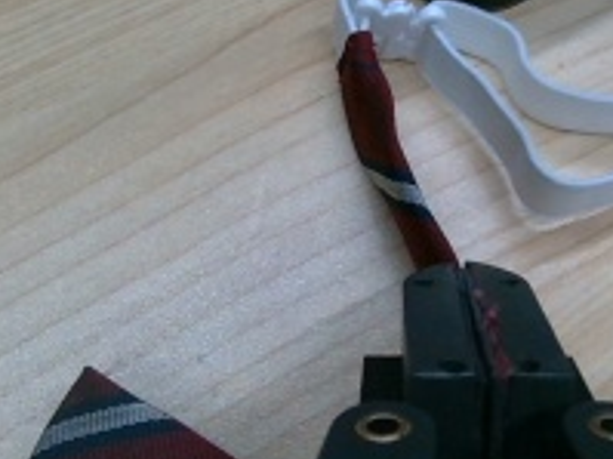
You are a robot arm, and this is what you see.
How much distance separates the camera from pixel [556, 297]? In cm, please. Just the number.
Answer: 11.5
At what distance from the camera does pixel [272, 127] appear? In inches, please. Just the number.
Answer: 5.3
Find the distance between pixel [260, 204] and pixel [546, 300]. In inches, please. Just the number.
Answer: 2.2
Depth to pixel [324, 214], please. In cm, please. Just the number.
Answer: 12.5
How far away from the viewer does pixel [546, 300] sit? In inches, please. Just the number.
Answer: 4.5
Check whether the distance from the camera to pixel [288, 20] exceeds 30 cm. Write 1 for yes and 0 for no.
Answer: 0
